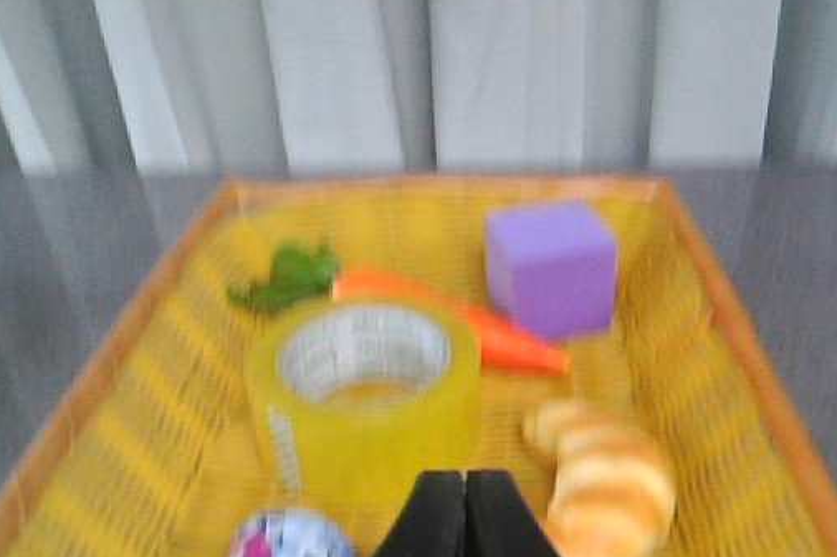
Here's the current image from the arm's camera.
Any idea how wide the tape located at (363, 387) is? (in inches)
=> The tape located at (363, 387): about 4.0 in.
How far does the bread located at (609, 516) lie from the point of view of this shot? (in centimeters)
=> Roughly 31.2 cm.
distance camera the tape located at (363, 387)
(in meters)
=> Close to 0.434 m.
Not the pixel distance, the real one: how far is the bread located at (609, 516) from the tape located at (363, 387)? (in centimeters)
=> It's about 16.9 cm.
